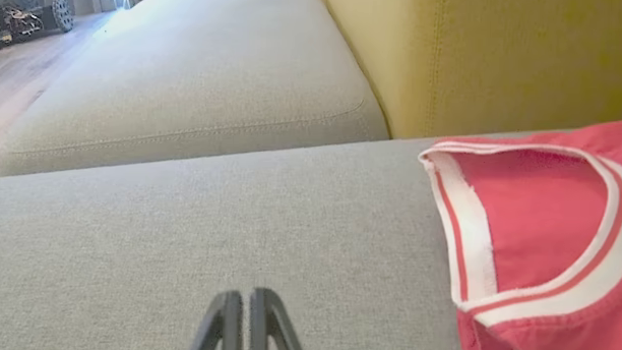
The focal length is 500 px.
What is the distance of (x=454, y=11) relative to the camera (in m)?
0.589

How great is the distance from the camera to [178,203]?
0.394 m

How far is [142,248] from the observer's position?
13.28 inches

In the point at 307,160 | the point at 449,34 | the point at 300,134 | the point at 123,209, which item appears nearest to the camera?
the point at 123,209

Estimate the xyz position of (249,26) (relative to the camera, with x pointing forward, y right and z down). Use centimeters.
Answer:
(101.4, -12.1, -27.9)

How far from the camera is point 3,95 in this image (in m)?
2.121

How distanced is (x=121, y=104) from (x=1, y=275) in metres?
0.432

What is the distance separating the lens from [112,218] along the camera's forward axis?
1.243 ft

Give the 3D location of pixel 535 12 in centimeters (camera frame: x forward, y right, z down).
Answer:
(58.4, 22.7, -16.3)

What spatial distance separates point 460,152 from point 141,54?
74.0 centimetres

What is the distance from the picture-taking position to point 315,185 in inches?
16.20

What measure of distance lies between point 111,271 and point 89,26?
11.091 feet

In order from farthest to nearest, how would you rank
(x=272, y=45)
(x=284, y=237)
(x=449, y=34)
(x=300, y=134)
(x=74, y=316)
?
(x=272, y=45)
(x=300, y=134)
(x=449, y=34)
(x=284, y=237)
(x=74, y=316)

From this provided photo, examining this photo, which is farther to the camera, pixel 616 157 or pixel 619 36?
pixel 619 36

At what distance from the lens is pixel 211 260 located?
320 mm

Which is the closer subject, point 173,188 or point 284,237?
point 284,237

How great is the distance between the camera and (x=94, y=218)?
1.251 feet

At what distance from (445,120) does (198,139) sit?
30.7cm

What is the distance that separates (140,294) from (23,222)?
0.166 meters

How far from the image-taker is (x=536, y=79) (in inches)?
24.34

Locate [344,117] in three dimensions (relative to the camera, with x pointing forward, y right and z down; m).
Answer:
(0.699, 0.041, -0.073)

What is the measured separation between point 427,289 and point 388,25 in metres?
0.504

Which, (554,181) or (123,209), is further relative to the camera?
(123,209)
